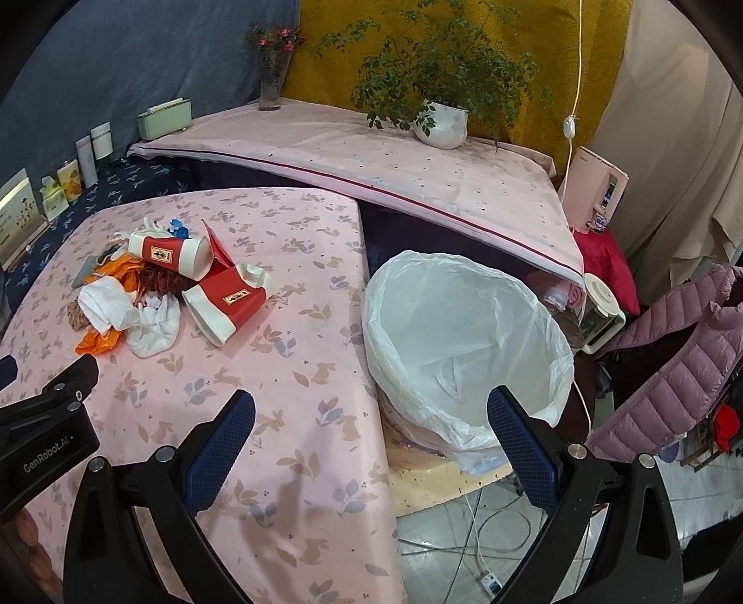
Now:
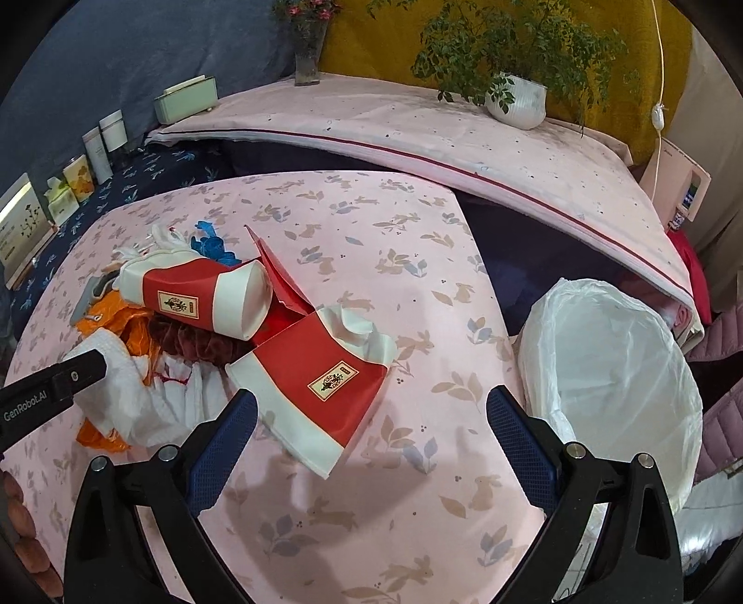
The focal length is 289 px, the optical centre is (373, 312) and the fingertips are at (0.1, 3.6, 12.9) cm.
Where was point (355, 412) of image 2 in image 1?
[244, 308]
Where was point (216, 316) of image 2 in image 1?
[180, 262]
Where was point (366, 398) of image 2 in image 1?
[251, 303]
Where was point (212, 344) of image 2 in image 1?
[176, 281]
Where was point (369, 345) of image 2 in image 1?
[259, 280]
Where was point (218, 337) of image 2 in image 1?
[180, 276]
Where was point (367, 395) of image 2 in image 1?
[251, 301]
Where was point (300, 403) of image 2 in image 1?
[217, 304]
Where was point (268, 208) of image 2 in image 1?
[220, 213]
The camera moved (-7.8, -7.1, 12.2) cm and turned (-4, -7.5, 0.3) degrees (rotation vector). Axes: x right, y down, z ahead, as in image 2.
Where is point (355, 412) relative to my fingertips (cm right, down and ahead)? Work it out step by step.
In image 1: (244, 308)
Lens distortion: small
Without the rotation = (244, 308) rotated by (4, 7.5, -0.3) degrees = (287, 289)
Shift in y = 289 − 412 = -123 px
Pixels from centre = 289 − 312 = -23 px
Depth = (focal length × move down − pixels from centre × move ahead) / shift = (289 × (-7.1) − (-23) × 12.2) / (-123) = (-2051.9 − (-280.6)) / (-123) = -1771.3 / (-123) = 14.4 cm
Right of the camera ≈ -0.9 cm
Down from the camera ≈ 5.2 cm
Offset = (right, down, depth) − fingertips = (-0.9, 5.2, 14.4) − (0.1, 3.6, 12.9) = (-1.0, 1.6, 1.5) cm
Between the fingers? no
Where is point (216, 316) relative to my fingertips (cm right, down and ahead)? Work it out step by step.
In image 1: (180, 262)
Lens distortion: too large to triangulate
Depth by eye ≈ 14.5 cm
Right of the camera ≈ -8.8 cm
Down from the camera ≈ 0.2 cm
Offset = (right, down, depth) − fingertips = (-8.8, 0.2, 14.5) − (0.1, 3.6, 12.9) = (-8.9, -3.4, 1.6) cm
Between the fingers? no
